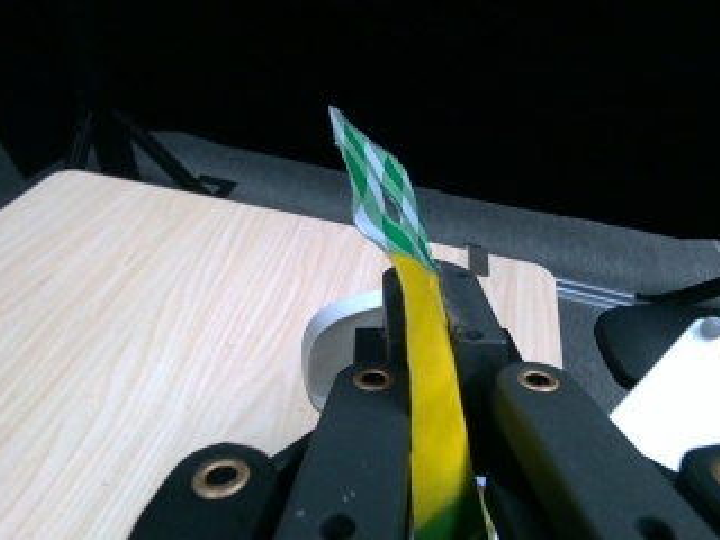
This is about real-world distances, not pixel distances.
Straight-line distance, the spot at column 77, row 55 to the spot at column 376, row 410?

Approx. 164.4 centimetres

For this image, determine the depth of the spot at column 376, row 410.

Approx. 6.7 centimetres

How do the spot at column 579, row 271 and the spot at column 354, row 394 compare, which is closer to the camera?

The spot at column 354, row 394

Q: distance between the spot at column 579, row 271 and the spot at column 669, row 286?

Approx. 29.3 centimetres

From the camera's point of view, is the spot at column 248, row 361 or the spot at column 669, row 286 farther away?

The spot at column 669, row 286

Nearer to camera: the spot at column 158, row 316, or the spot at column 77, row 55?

The spot at column 158, row 316

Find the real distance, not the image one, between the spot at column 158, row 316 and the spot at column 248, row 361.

Approx. 9.9 centimetres

